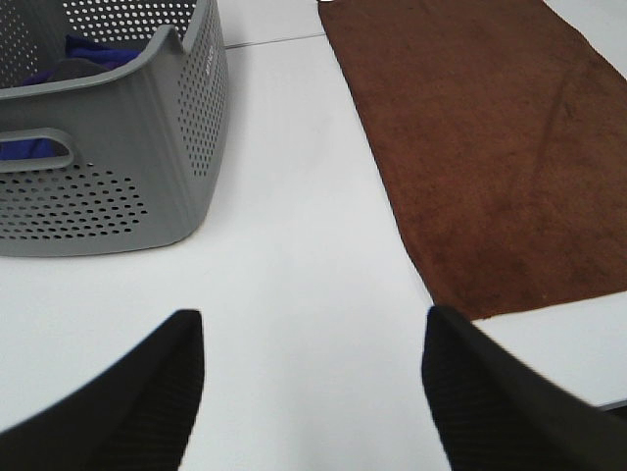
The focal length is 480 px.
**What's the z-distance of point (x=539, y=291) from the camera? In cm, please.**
40.8 cm.

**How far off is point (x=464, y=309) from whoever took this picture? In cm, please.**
40.1 cm.

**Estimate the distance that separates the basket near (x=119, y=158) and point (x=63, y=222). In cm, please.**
9.4 cm.

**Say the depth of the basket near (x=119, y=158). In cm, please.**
36.7 cm.

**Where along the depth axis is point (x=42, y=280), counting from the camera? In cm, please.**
44.2 cm.

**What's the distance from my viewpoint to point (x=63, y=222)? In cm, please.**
41.4 cm.

